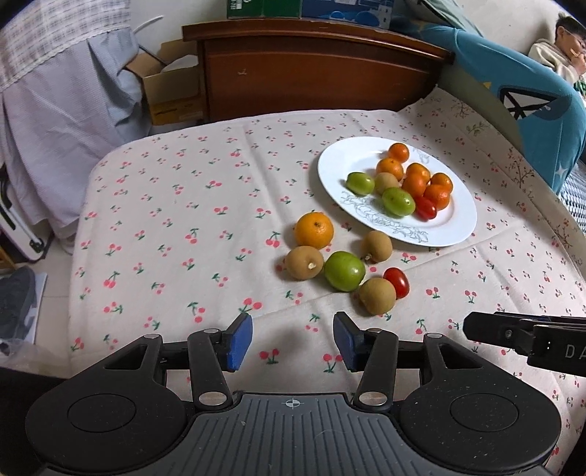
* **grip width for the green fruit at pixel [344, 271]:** 1.2 inches
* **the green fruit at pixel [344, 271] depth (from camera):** 8.1 inches
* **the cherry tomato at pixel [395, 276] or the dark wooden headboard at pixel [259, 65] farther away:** The dark wooden headboard
